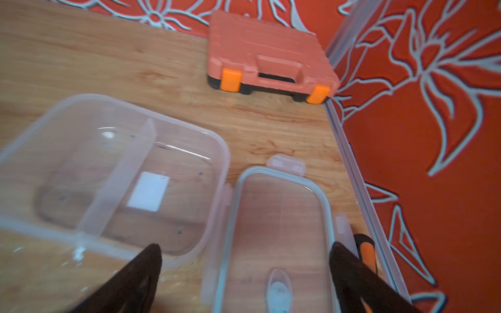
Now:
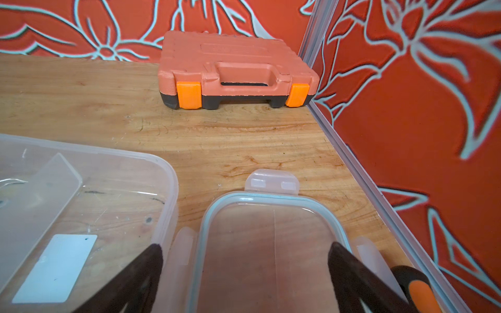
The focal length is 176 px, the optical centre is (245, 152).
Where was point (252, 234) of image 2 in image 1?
[268, 197]
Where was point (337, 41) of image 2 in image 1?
[364, 47]
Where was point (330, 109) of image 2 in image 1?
[343, 109]
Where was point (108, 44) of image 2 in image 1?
[157, 11]
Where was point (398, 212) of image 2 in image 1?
[373, 203]
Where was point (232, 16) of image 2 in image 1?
[273, 3]
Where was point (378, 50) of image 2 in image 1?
[396, 70]
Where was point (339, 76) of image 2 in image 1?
[358, 81]
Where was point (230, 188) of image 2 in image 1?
[255, 163]
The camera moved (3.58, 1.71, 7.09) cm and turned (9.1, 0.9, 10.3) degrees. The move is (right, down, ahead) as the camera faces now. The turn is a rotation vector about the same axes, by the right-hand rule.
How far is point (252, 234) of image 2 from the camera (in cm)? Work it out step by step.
In image 1: (268, 197)
Lens distortion: small, but non-square pixels can throw off triangulation
Depth: about 17.7 cm
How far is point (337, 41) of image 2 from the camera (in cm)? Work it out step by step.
In image 1: (364, 47)
Lens distortion: small, but non-square pixels can throw off triangulation
Depth: about 36.9 cm
